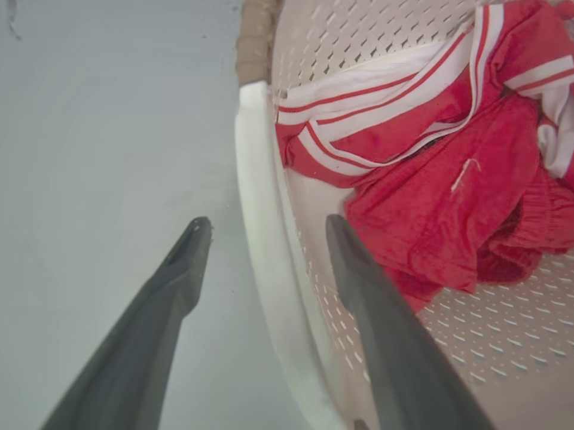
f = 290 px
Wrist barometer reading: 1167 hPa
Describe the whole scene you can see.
A light-coloured basket with small holes in it holds a bunched-up red fabric item with white stripes. The basket sits on a plain grey surface, and its rim runs between the two dark gripper fingers.
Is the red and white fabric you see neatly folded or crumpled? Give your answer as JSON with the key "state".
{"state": "crumpled"}
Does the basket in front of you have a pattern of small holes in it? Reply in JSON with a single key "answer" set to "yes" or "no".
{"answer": "yes"}
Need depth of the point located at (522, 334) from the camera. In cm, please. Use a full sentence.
Seen from the camera, the point located at (522, 334) lies at a depth of 19.2 centimetres.
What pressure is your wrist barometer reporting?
1167 hPa
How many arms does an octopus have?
Eight arms
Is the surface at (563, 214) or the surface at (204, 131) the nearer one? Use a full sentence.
From the camera's viewpoint, the closer of the surface at (563, 214) and the surface at (204, 131) is the surface at (563, 214).
